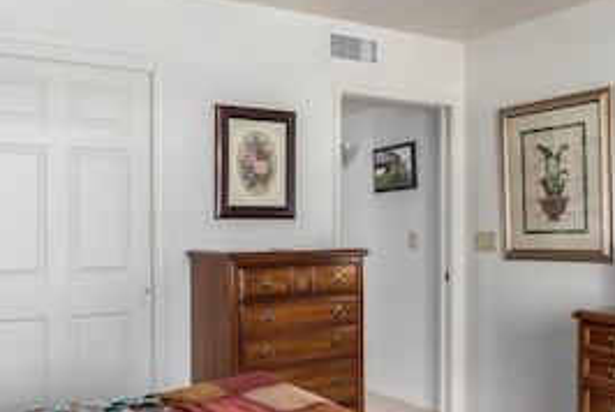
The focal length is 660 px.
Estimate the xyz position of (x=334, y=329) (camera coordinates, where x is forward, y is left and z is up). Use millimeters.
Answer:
(3380, -121, -636)

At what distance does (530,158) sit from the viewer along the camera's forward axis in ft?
13.4

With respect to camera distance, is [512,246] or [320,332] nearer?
[320,332]

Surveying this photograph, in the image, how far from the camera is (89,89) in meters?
3.20

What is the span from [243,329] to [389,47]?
6.90ft

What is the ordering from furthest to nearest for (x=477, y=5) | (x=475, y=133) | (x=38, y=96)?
(x=475, y=133)
(x=477, y=5)
(x=38, y=96)

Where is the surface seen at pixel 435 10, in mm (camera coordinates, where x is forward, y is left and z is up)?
(3862, -710, 1105)

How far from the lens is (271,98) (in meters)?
3.75

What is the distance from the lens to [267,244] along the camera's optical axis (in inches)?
145

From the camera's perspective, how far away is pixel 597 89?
12.4 feet

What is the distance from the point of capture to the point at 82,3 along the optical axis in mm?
3179

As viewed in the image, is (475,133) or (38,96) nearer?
(38,96)

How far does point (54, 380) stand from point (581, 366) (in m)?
2.54

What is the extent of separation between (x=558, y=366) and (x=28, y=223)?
118 inches

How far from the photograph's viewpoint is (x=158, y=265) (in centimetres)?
332

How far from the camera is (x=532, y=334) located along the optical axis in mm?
4060

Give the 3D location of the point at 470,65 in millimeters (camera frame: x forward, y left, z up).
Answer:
(4518, -1059, 922)

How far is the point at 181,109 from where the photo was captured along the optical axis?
3438 millimetres

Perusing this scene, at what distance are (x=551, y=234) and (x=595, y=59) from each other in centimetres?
100

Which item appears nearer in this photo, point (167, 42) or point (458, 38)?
point (167, 42)

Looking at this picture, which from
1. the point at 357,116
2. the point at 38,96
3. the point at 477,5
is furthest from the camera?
the point at 357,116

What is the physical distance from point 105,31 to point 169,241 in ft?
3.61

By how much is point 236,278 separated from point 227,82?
1155mm
